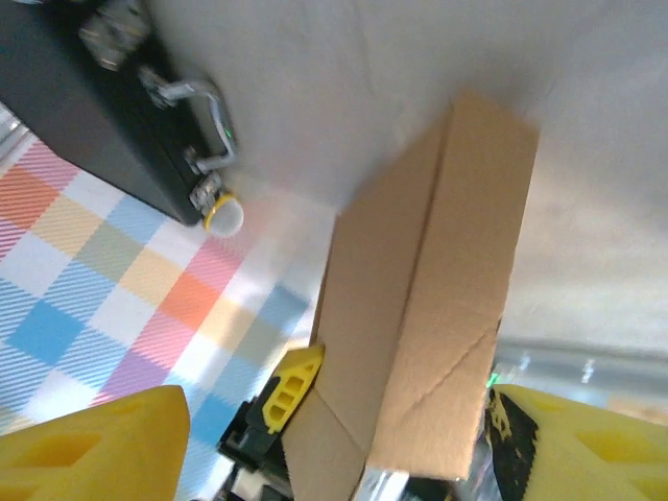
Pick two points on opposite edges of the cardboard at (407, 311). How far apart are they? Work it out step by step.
True size ≈ 13.7 cm
Edges: (373, 466), (453, 104)
Size in the image = √((453 − 373)² + (466 − 104)²) = 371 px
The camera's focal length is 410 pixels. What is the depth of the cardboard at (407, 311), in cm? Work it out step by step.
Distance = focal length × true size ÷ size in the image = 410 × 13.7 ÷ 371 = 15.1 cm
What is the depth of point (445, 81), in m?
0.195
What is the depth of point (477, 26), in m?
0.163
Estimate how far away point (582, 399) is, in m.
0.466
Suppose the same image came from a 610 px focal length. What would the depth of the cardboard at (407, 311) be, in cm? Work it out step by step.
Distance = focal length × true size ÷ size in the image = 610 × 13.7 ÷ 371 = 22.5 cm
